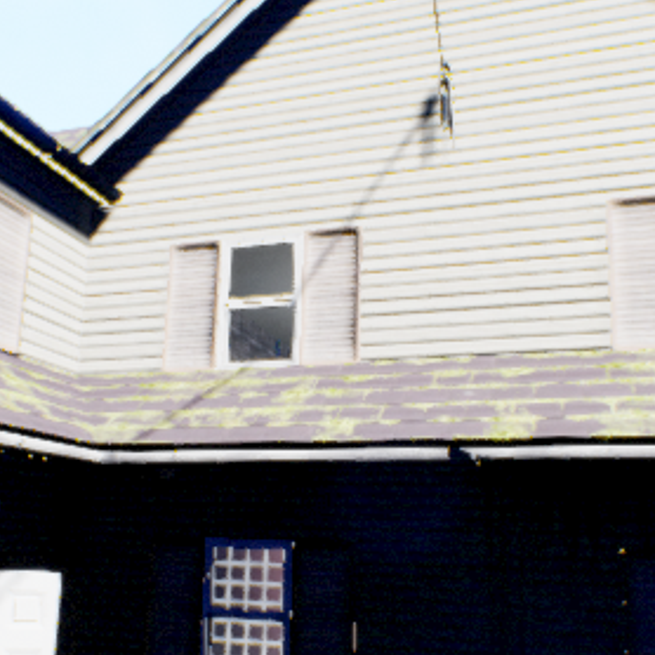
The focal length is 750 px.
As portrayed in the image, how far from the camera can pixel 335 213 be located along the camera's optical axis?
29.0ft

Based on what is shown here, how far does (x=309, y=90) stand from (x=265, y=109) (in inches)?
23.5

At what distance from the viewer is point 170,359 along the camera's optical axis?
897 cm

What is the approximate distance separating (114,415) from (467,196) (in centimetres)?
452

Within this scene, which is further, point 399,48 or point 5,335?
point 399,48

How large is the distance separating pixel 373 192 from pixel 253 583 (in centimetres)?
680

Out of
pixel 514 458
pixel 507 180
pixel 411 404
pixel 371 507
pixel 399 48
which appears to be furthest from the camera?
pixel 399 48

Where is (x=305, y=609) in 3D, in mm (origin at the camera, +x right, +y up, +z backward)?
(-233, -2966, -7663)

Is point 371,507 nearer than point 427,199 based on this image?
Yes

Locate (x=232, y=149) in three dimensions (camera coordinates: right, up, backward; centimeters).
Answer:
(-117, 215, -953)

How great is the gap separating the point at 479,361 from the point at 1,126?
5607 millimetres

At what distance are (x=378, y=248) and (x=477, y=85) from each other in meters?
2.14

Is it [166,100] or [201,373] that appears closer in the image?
[201,373]

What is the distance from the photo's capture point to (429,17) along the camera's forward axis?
30.1 ft

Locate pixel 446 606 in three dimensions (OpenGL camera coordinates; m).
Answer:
(1.19, -2.79, -7.27)

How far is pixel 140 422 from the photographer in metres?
7.81

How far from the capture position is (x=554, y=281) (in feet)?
25.8

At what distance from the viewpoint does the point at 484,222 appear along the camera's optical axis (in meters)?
8.27

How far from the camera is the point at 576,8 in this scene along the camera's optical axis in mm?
8626

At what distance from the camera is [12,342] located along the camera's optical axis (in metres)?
8.11

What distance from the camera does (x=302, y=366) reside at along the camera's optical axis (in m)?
8.42

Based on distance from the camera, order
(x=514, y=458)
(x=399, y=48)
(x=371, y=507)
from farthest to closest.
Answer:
(x=399, y=48), (x=371, y=507), (x=514, y=458)

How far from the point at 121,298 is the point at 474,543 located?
5181mm
